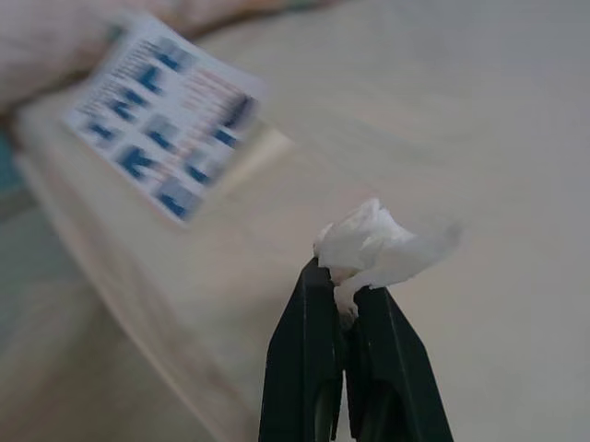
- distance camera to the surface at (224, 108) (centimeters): 36.0
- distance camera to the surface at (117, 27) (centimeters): 40.8
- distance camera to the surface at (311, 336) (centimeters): 6.9
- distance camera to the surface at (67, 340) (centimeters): 73.0
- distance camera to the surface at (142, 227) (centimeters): 34.1
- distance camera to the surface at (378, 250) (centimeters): 8.2
